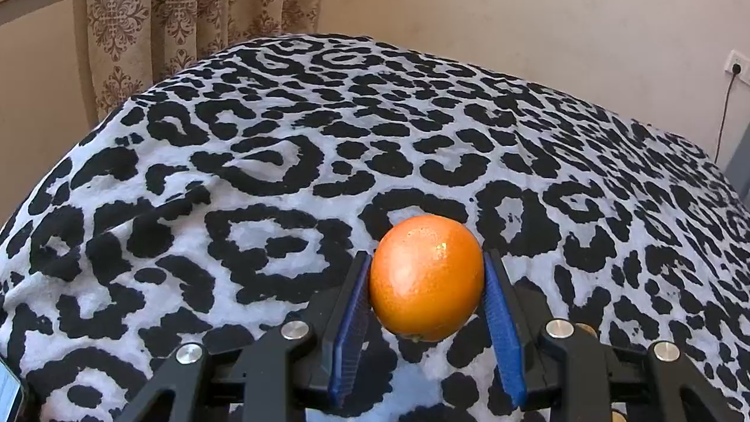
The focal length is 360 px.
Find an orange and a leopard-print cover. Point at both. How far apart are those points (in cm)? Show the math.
Orange: pixel (425, 280), depth ≈ 9.9 cm
Leopard-print cover: pixel (232, 192), depth ≈ 20.9 cm
Gap across the image ≈ 12.5 cm
Depth gap = 20.9 − 9.9 = 11.0 cm
Distance = √(gap across the image² + depth gap²) = √(12.5² + 11.0²) = 16.7 cm
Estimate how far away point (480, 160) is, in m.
0.304
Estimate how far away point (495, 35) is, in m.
1.105
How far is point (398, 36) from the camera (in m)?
1.168
